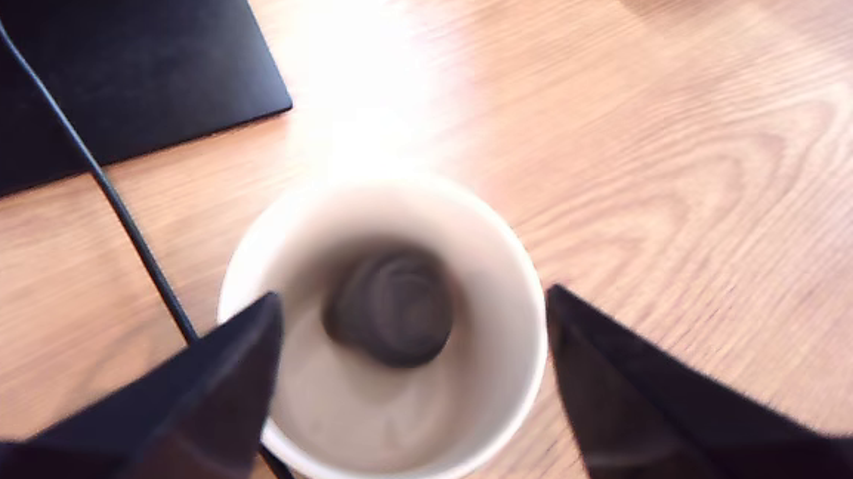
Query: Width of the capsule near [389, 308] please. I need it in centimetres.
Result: 4.0 centimetres
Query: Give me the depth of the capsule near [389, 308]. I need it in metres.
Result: 0.213 metres
